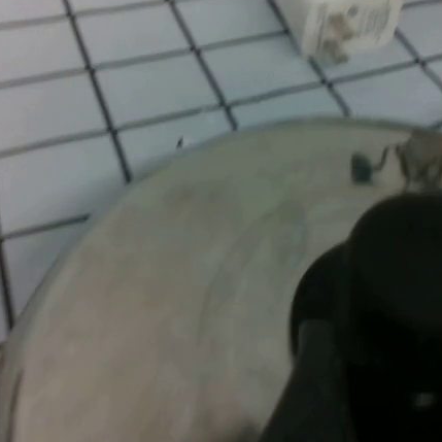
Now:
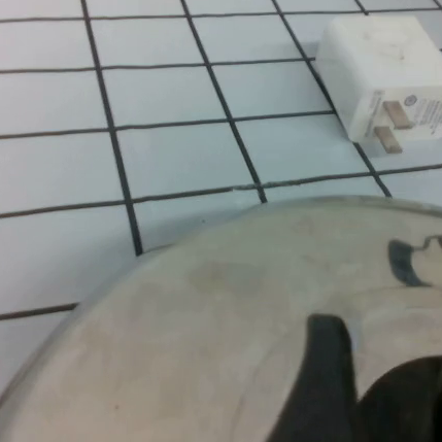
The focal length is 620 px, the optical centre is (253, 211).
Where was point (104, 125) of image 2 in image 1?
[82, 65]
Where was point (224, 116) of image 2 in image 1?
[189, 46]
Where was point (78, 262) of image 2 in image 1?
[77, 184]
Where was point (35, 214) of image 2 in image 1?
[34, 149]
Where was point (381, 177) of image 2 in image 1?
[334, 86]
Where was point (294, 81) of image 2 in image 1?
[249, 8]
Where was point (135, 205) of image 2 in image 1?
[119, 133]
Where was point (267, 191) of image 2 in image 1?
[232, 110]
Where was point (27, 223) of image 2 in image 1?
[28, 157]
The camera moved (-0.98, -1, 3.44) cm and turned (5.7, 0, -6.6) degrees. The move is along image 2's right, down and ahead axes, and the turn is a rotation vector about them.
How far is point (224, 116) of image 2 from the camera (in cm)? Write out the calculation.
In image 1: (189, 46)
Lens distortion: small
Corrected for the turn = (189, 46) rotated by (-5.7, 0, 6.6) degrees = (206, 104)
Parallax in x = 206 − 224 = -18 px
Pixels from centre = 206 − 253 = -47 px
Depth = (focal length × move right − pixels from centre × move ahead) / parallax = (620 × (-0.98) − (-47) × 3.44) / (-18) = (-607.6 − (-161.68)) / (-18) = -445.92 / (-18) = 24.8 cm
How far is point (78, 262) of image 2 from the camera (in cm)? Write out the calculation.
In image 1: (77, 184)
Lens distortion: small
Corrected for the turn = (77, 184) rotated by (-5.7, 0, 6.6) degrees = (78, 226)
Parallax in y = 226 − 262 = -36 px
Pixels from centre = 226 − 211 = 15 px
Depth = (focal length × move down − pixels from centre × move ahead) / parallax = (620 × (-1) − 15 × 3.44) / (-36) = (-620 − 51.6) / (-36) = -671.6 / (-36) = 18.7 cm
